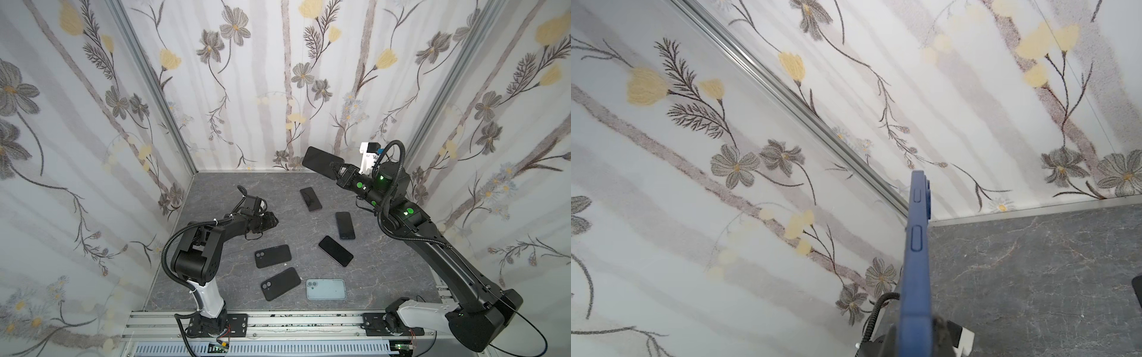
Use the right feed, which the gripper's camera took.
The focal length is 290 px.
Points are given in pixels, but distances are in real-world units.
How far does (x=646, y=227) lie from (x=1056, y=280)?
0.783m

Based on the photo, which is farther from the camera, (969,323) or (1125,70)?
(969,323)

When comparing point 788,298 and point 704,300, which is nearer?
point 704,300

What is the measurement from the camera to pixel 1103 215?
0.467 metres

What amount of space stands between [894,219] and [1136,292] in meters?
0.648

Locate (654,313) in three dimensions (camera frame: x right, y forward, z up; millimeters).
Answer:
(-368, 654, -239)

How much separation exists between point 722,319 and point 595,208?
0.301 meters

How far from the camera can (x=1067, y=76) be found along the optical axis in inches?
16.03

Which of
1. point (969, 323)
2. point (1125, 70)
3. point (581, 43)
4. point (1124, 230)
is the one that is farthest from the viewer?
point (581, 43)

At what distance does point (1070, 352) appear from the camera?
0.391 metres

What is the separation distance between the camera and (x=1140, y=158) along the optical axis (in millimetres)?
417

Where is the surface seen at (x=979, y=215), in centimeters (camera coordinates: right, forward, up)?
(34.8, 77.7, -9.6)

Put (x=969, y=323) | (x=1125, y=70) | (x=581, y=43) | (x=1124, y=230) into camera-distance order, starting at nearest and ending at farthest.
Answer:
(x=1125, y=70) → (x=1124, y=230) → (x=969, y=323) → (x=581, y=43)

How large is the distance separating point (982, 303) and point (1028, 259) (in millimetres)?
126

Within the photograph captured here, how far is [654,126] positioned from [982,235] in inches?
29.72

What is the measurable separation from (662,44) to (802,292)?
60.9cm

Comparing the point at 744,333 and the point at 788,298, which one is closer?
the point at 744,333

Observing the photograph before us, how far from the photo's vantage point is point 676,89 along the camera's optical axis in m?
0.731

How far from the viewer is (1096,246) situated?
1.464ft

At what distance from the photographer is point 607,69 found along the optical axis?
0.683 m

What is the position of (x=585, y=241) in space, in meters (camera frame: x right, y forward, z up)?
(-0.461, 0.631, -0.103)

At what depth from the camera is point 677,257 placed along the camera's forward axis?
0.686 m

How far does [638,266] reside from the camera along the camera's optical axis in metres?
0.656
